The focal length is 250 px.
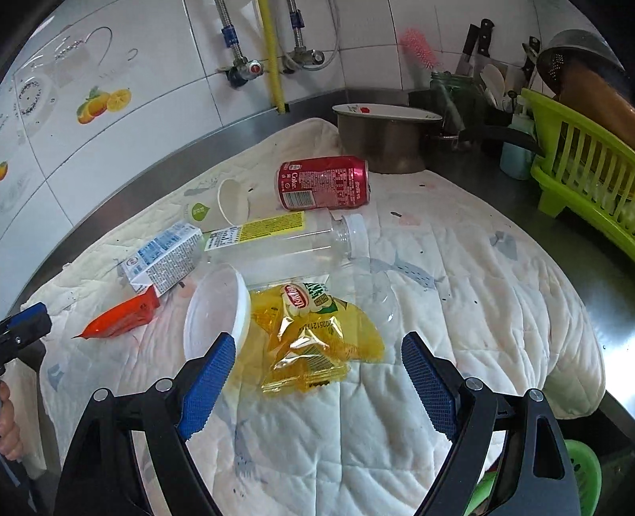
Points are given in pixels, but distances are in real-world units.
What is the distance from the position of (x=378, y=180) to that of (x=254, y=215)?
191 millimetres

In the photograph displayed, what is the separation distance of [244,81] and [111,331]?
44.5 cm

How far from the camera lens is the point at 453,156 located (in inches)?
16.09

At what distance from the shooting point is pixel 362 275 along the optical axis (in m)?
0.23

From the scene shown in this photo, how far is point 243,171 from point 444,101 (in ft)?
1.38

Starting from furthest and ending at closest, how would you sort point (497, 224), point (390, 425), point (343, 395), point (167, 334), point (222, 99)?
point (222, 99) > point (497, 224) > point (167, 334) > point (343, 395) > point (390, 425)

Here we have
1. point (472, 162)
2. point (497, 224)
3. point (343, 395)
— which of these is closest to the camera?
point (343, 395)

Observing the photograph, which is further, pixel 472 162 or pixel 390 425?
pixel 472 162

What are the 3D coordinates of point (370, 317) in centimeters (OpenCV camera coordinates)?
(4.4, 4.8, 19.3)

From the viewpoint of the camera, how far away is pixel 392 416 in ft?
0.43

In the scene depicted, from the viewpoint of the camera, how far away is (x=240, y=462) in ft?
0.41

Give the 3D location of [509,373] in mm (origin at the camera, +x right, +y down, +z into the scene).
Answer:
(146, 85, 127)

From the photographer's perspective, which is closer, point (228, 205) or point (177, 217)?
point (228, 205)

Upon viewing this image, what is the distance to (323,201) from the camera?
0.947ft

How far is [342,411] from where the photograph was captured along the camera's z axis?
0.472 feet

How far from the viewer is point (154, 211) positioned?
1.117ft

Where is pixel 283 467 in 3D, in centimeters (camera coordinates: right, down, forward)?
(-2.3, 13.9, 11.9)

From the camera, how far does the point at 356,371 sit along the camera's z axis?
16.3cm

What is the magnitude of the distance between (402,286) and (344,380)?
0.10 m

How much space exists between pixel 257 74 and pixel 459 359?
451 millimetres

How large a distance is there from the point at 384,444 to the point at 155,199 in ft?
1.45

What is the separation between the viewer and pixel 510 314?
0.508 ft

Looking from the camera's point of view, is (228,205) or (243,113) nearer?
(228,205)
